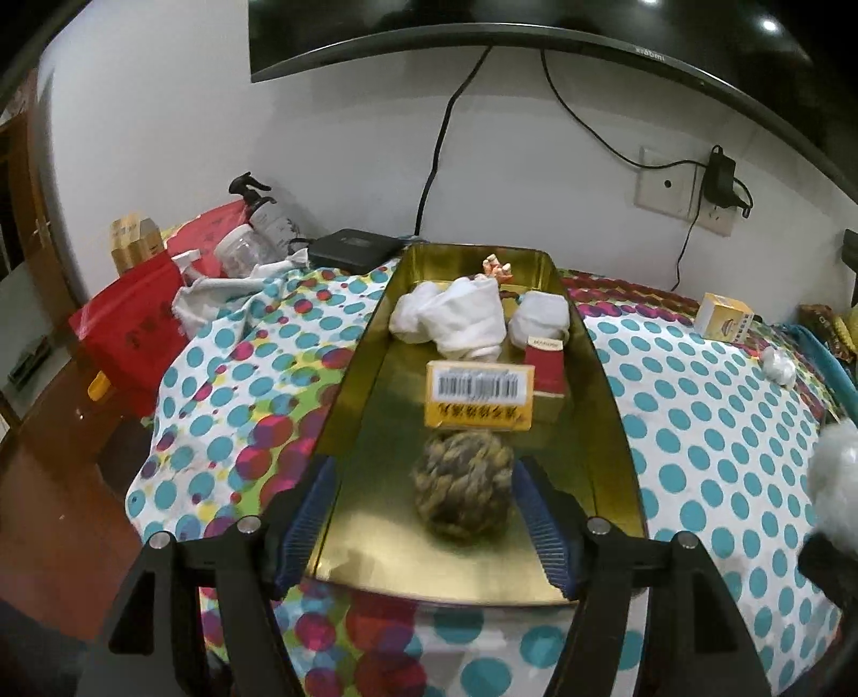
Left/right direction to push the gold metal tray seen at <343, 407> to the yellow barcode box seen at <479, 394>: right.
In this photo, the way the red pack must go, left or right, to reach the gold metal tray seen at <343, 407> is left.
